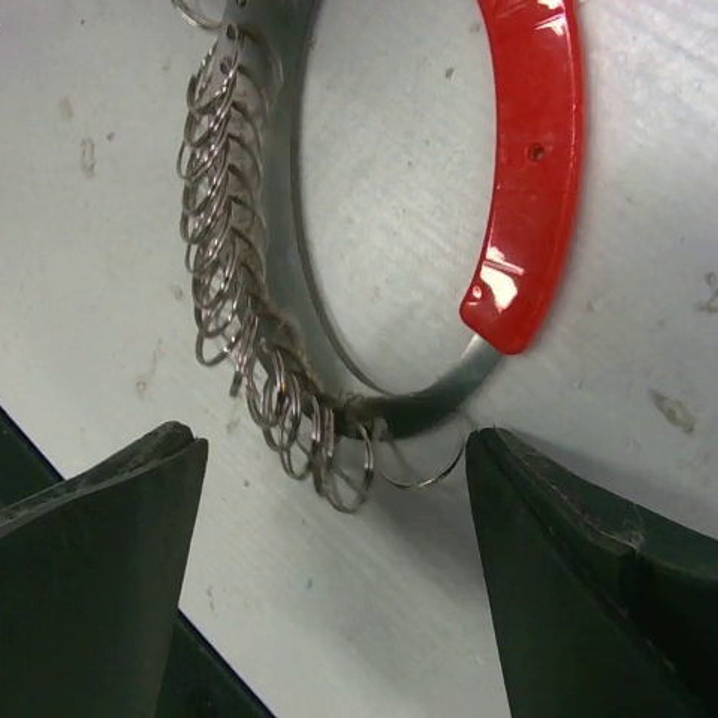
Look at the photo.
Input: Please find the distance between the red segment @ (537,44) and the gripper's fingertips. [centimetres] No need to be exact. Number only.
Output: 9
